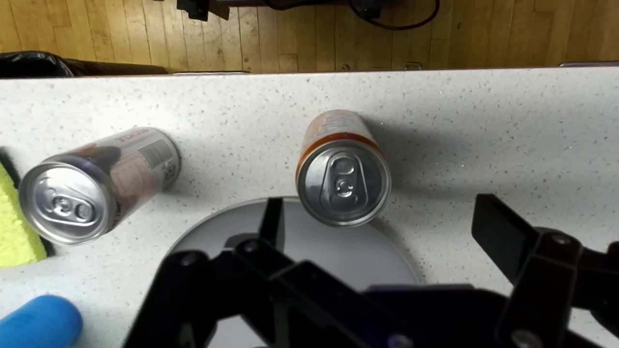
[INFO] width of the can seen at (x=84, y=189) in scene (m): 0.06
[INFO] the can seen at (x=84, y=189) to the grey plate seen at (x=353, y=252) dist (m): 0.22
[INFO] the grey plate or the can seen at (x=84, y=189) in front: can
[INFO] camera range to the yellow sponge (m): 0.32
